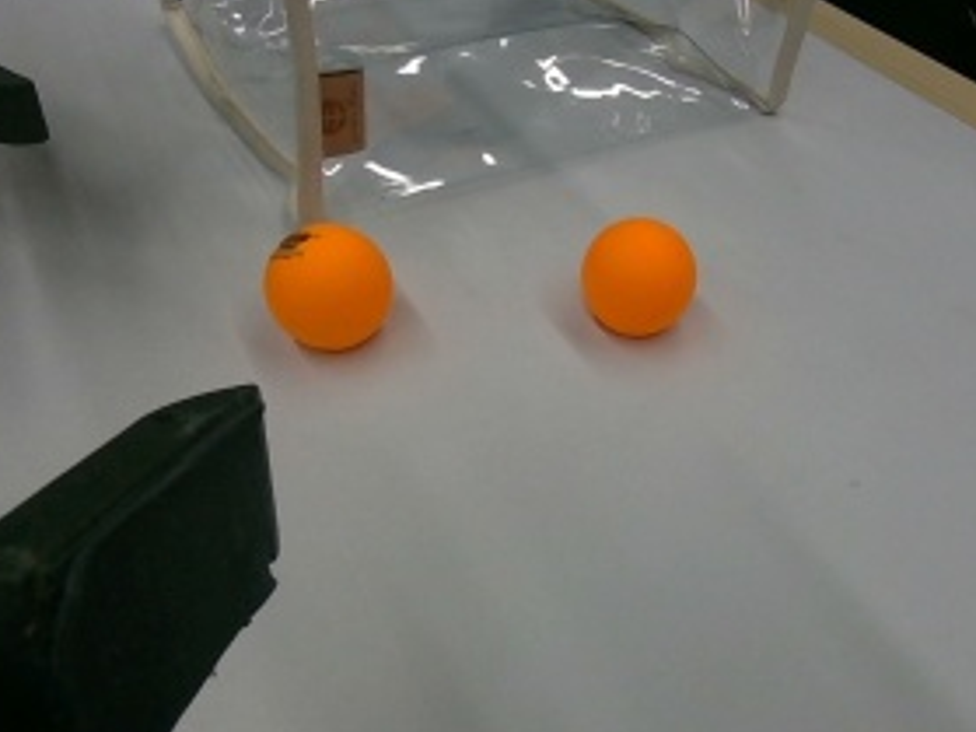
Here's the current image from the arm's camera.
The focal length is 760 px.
Which half of a mirrored copy of this photo contains the orange ball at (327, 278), left or right?
A) left
B) right
B
If you counted objects on each side of the photo's vertical midline, which side's count, right or left, would leave out the orange ball?
A) left
B) right
B
